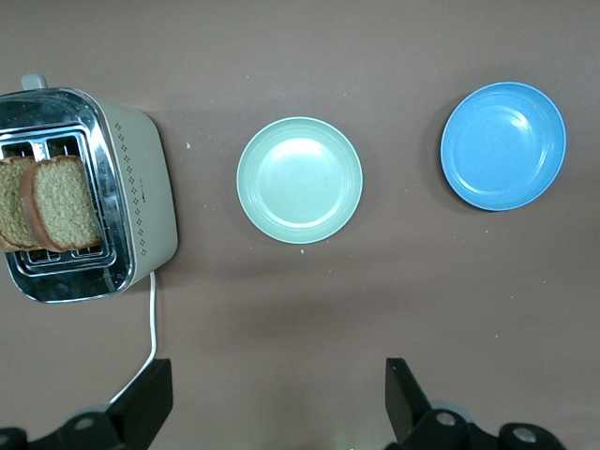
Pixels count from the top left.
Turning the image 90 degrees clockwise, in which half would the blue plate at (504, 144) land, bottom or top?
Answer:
bottom
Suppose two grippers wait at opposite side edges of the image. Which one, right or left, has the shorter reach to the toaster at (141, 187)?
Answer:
left
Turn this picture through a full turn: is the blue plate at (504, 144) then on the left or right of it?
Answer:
right
